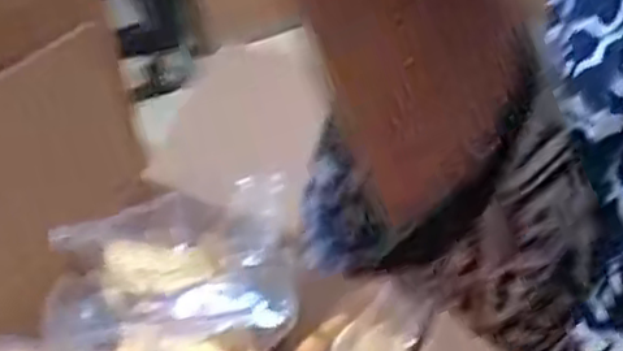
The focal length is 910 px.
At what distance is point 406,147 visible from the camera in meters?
0.308

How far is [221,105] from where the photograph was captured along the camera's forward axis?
1.097 meters

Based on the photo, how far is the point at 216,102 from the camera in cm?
108.7

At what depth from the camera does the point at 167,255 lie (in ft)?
2.512

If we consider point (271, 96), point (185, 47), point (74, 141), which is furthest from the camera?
point (185, 47)

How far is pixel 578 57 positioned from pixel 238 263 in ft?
1.664

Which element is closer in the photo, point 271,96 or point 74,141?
point 74,141

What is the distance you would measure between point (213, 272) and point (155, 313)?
0.057 m

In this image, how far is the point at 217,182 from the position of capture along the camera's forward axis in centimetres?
118.2

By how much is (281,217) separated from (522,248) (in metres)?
0.523

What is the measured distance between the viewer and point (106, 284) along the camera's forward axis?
29.39 inches

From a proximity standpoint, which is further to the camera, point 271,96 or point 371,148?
point 271,96

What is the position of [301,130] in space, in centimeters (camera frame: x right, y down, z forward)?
(-1.3, -5.7, 117.6)

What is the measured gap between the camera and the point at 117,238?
779 millimetres

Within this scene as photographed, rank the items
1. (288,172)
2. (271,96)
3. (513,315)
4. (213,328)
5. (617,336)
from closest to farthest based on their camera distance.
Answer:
(617,336), (513,315), (213,328), (288,172), (271,96)

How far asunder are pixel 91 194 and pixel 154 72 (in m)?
0.384

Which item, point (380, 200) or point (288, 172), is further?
point (288, 172)

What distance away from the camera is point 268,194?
79.7 centimetres

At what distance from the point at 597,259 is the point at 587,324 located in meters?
0.031

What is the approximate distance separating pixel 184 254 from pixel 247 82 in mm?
365

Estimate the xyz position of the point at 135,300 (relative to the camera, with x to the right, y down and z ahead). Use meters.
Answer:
(-0.143, 0.103, 0.745)

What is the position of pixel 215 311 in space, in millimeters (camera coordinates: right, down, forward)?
(-74, 105, 704)

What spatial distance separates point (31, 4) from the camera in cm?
89.2
